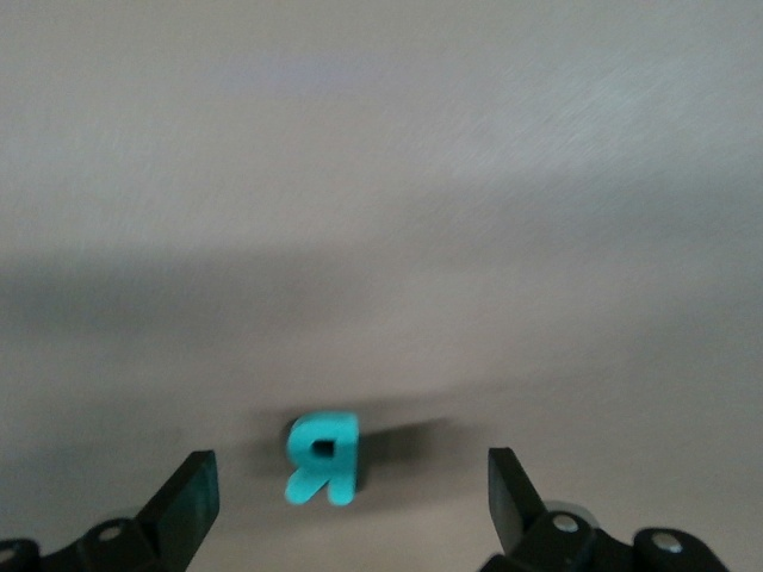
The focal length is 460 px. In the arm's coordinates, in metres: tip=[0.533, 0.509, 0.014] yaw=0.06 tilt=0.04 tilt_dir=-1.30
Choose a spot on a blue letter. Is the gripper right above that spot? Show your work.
Blue letter: at (322, 446)
Going straight down, the gripper lands at: (354, 450)
Gap right in the image ~ -0.012 m
Gap up in the image ~ -0.001 m
Image right, in the arm's axes = (cos(yaw), sin(yaw)) = (cos(0.06), sin(0.06)) = (0.998, 0.060)
Image up, in the arm's axes = (-sin(yaw), cos(yaw)) = (-0.060, 0.998)
Move = gap right * image right + gap up * image up = -0.012 * (0.998, 0.060) + (-0.001) * (-0.060, 0.998) = (-0.012, -0.002) m
New position = tip + move = (0.533, 0.509) + (-0.012, -0.002) = (0.521, 0.507) m
Distance to move = sqrt((-0.012)**2 + (-0.002)**2) = 0.012 m
Lined up (within 0.02 m)? 0.012 < 0.02, so yes
